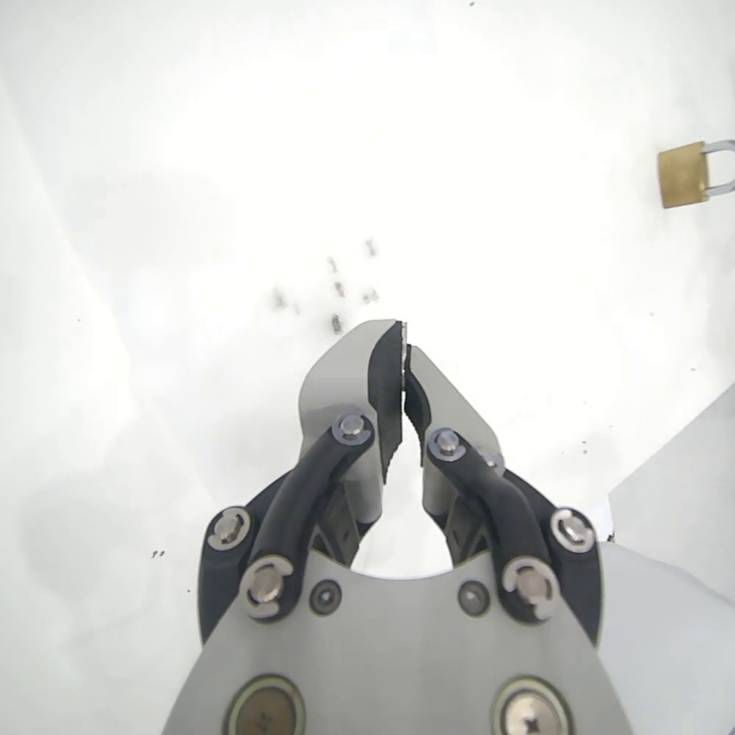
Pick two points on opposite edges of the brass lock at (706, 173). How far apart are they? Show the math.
Real size ≈ 4.1 cm
Endpoints: (701, 142), (710, 196)
Size in the image = √((710 - 701)² + (196 - 142)²) = 55 px
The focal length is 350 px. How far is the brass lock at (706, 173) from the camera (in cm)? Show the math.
Distance = focal length × real size / size in the image = 350 × 4.1 / 55 = 26.1 cm
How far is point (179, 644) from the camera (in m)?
0.188
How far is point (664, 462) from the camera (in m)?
1.419
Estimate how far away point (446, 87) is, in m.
0.197
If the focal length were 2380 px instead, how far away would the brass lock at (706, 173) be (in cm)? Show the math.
Distance = focal length × real size / size in the image = 2380 × 4.1 / 55 = 177.4 cm
